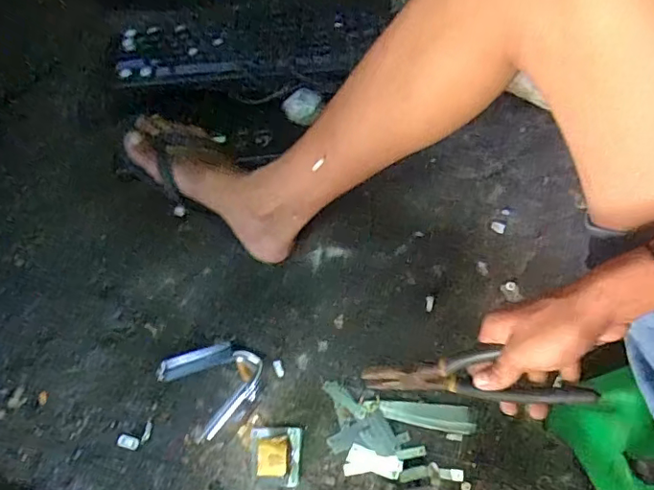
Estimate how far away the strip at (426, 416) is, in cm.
66.7
